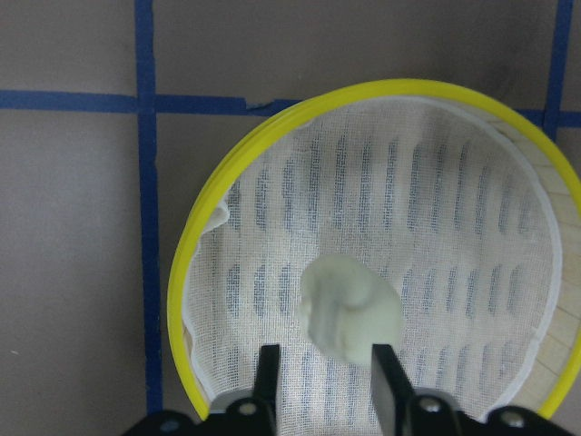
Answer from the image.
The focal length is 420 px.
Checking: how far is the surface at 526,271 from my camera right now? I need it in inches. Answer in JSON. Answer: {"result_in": 9.8}
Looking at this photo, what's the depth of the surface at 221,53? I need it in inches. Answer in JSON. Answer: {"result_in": 9.2}
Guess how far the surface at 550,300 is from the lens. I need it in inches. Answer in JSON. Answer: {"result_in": 9.8}
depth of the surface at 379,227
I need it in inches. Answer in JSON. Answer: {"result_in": 9.4}
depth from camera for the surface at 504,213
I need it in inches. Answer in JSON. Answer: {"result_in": 9.5}
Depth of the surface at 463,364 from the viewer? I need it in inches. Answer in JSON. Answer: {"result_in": 10.2}
